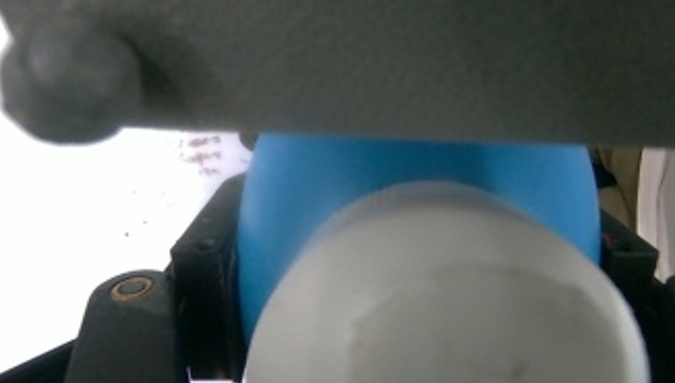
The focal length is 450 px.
Q1. Using depth, how far is the white cap located at (448, 317) from the spot at (255, 85) (inches)? Digits only.
A1. 1.3

Q2. What distance separates the white cap located at (448, 317) from the camera (inches)? Digits only.
A2. 2.1

Q3. Which object lies further away from the lens, the spot at (392, 301) or the spot at (228, 346)?
A3. spot at (228, 346)

Q4. is the spot at (350, 148) closer than 6 inches to the camera
A4. yes

Q5. is the spot at (255, 85) closer than 0.8 inches to the camera
A5. no

Q6. Could you work out the distance between the spot at (77, 313) and the spot at (350, 148) (inches)? Digits only.
A6. 13.9

Q7. What's the camera depth reading for the spot at (642, 222) (inches)? Digits only.
A7. 15.8

